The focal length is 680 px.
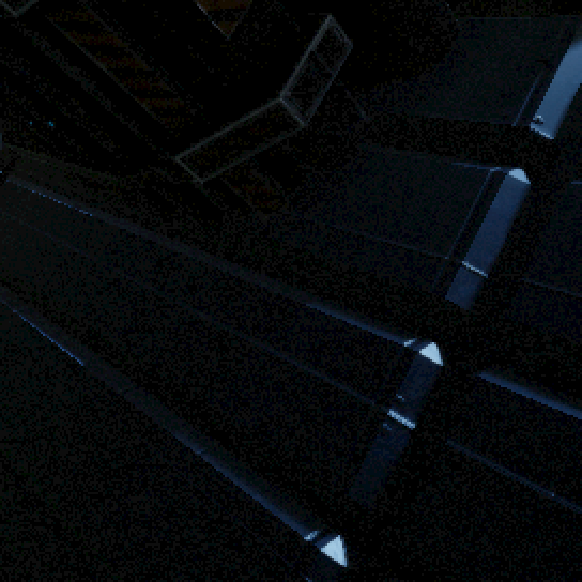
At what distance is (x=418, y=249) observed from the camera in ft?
11.4

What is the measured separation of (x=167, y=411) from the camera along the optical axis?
3939 mm

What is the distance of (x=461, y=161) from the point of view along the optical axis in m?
3.62

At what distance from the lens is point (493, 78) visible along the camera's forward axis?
3.68m

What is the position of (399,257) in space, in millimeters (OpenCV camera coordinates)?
(503, -187, 3505)

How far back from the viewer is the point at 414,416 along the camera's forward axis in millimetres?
3216

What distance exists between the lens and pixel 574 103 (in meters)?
3.51

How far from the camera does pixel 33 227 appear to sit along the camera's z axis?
5475 mm

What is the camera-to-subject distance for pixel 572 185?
3.21 m

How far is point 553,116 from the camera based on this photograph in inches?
137

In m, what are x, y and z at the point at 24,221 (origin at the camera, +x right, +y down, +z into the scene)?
(-2.30, -0.59, 5.60)

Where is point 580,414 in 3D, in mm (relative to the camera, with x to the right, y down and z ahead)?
(1026, 414, 2850)
